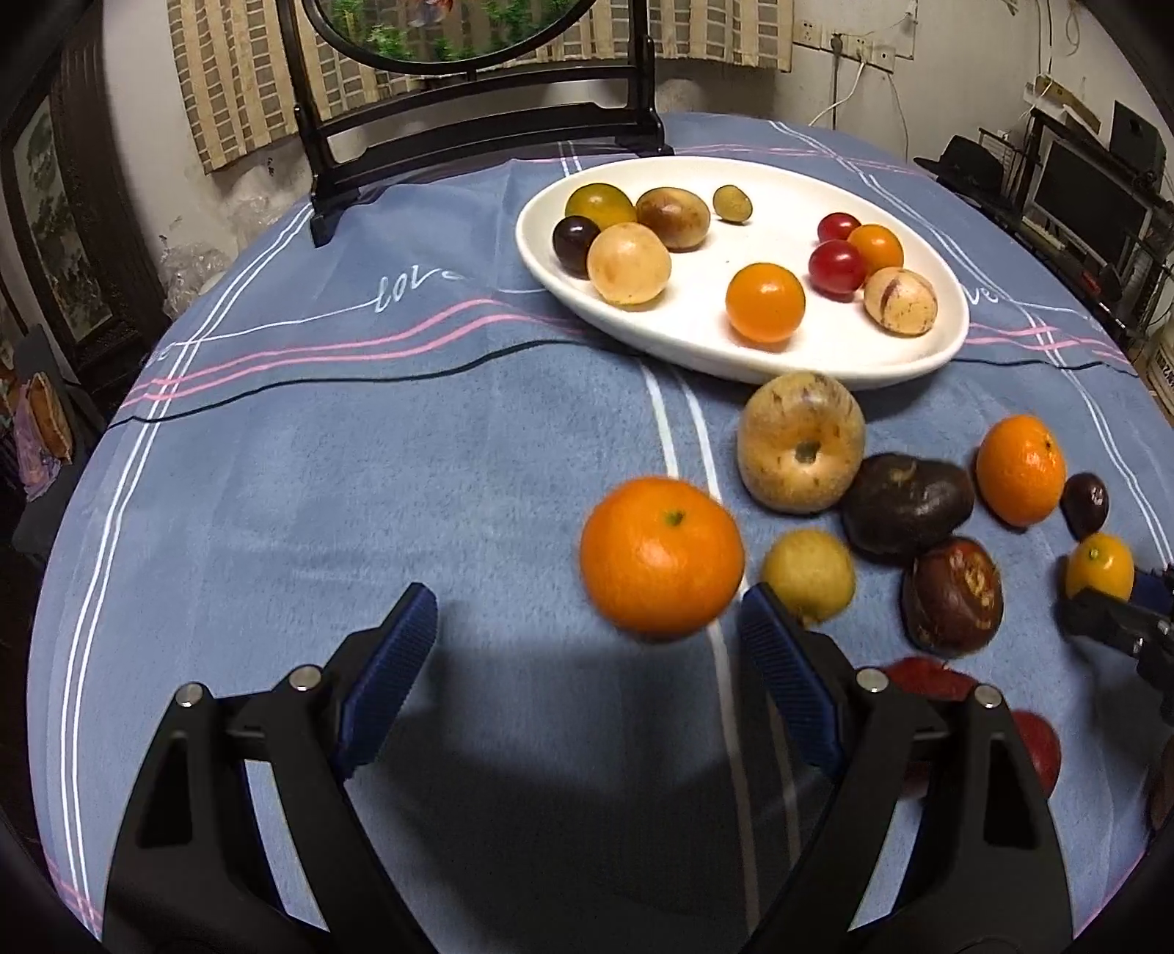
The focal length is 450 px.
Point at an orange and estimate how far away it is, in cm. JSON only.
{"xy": [662, 561], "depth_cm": 10.2}
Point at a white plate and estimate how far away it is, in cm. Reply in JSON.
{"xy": [845, 352], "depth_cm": 18.1}
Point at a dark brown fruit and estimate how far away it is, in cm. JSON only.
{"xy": [952, 591], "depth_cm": 9.7}
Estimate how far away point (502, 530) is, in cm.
14.4
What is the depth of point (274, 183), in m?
0.806
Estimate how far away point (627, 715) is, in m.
0.108
